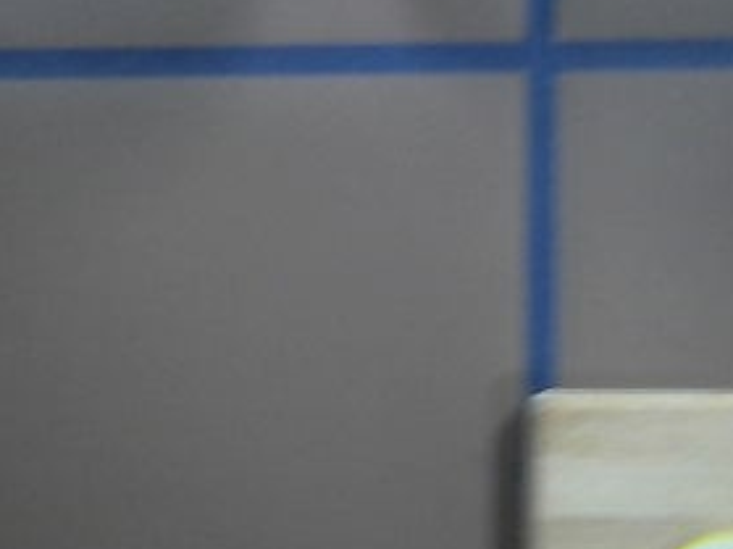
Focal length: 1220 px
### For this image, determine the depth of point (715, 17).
It's about 38.6 centimeters away.

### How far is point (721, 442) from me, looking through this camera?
That's 37.3 centimeters.

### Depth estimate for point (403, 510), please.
I'd say 39.0 centimeters.

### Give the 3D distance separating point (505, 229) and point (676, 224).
5.4 centimeters or so.

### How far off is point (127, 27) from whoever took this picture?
That's 39.0 centimeters.

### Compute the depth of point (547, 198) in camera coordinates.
Roughly 38.8 centimeters.

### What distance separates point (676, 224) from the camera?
About 38.7 centimeters.

